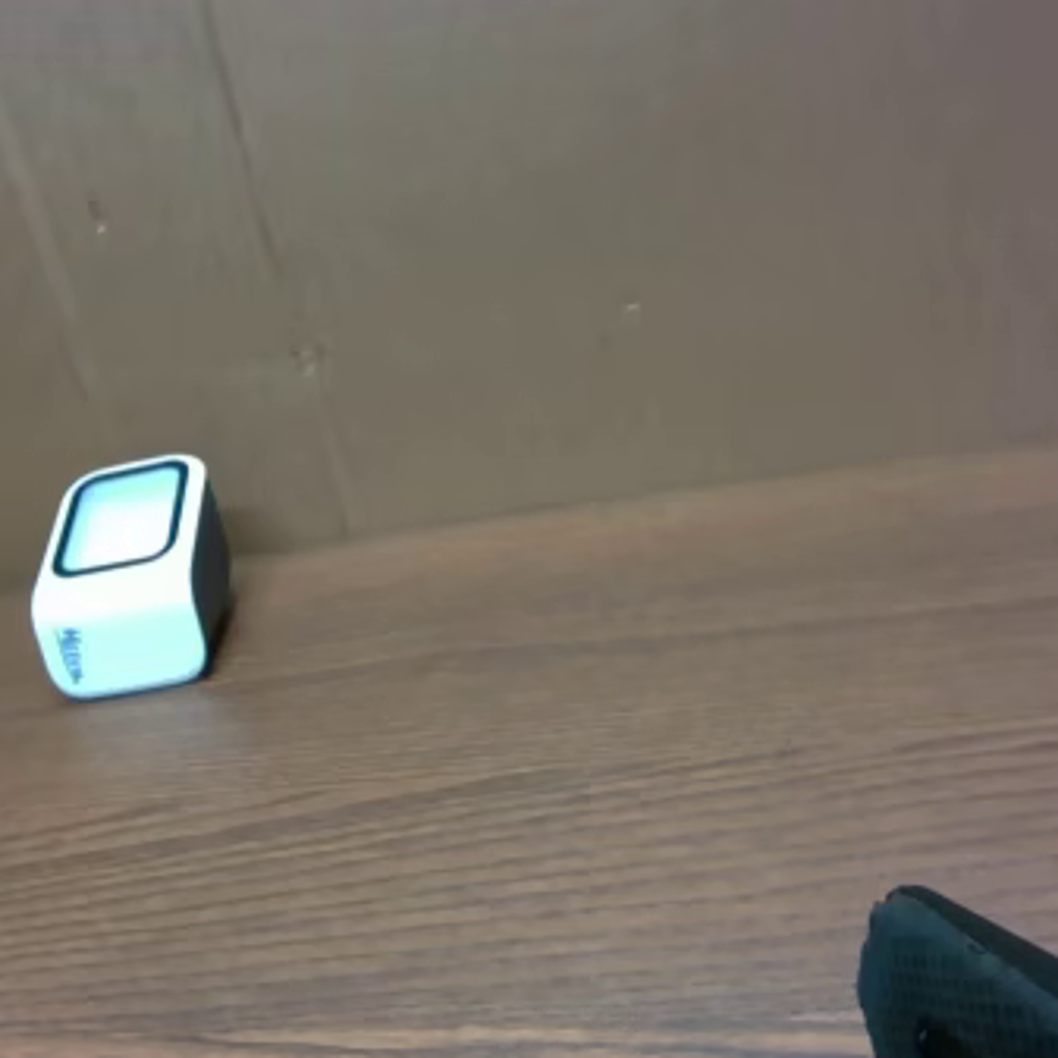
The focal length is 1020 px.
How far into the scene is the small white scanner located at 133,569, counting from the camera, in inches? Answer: Estimated at 21 in.
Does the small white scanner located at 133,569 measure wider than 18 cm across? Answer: no
